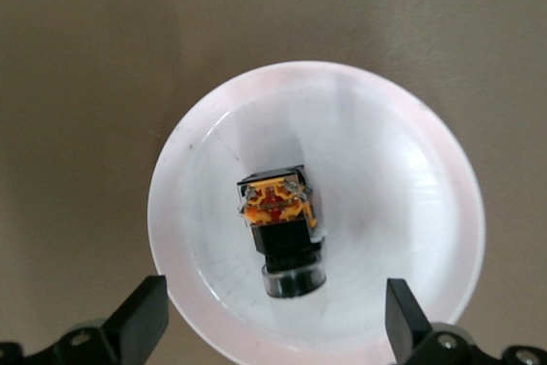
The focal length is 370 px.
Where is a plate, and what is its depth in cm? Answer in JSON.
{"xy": [397, 203], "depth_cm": 21.0}
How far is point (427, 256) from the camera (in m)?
0.21
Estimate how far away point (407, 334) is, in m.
0.12
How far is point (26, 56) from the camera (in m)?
0.23
